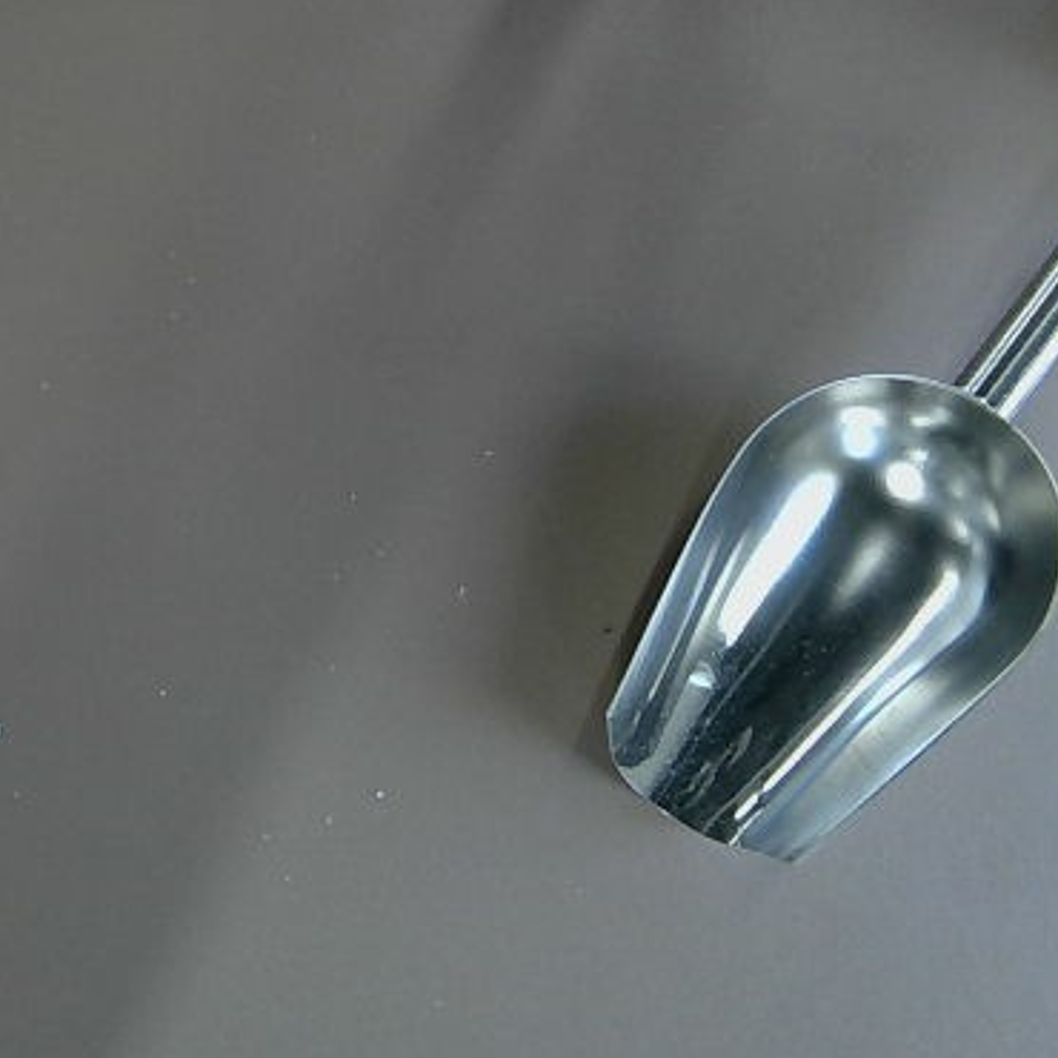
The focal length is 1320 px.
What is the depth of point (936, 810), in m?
0.398
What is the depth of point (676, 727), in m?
0.388
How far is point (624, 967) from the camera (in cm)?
38.7
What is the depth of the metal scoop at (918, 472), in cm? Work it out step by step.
Actual size ~ 8.6 cm
Edges: (829, 383), (1050, 604)
Size in the image = sqrt((1050 - 829)**2 + (604 - 383)**2) = 313 px
Distance = focal length * actual size / size in the image = 1320 * 8.6 / 313 = 36.3 cm
